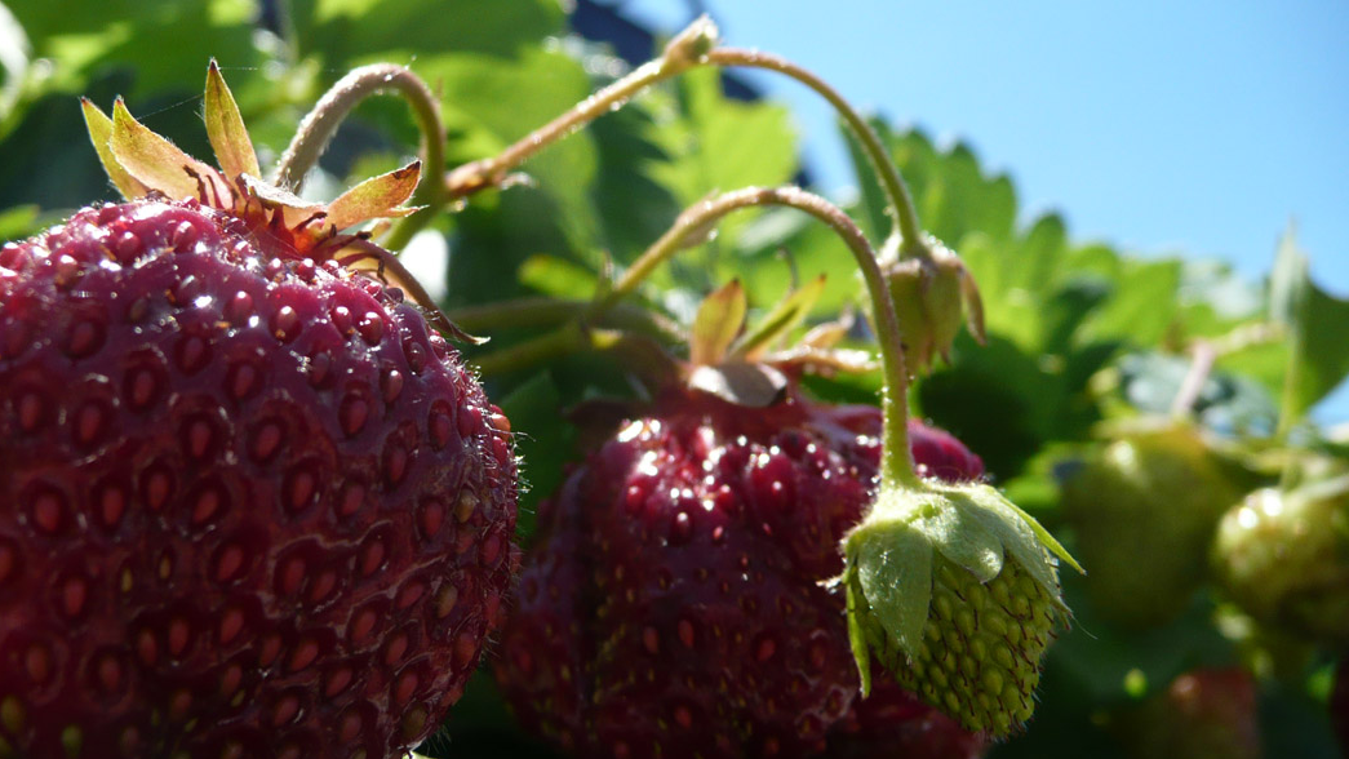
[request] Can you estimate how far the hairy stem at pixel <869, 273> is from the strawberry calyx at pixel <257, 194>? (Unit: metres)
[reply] 0.039
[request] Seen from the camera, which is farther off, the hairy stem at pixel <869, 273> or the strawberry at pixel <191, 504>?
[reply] hairy stem
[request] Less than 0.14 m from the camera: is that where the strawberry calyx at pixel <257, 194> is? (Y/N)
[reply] Y.
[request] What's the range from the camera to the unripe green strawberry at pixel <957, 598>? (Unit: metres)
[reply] 0.096
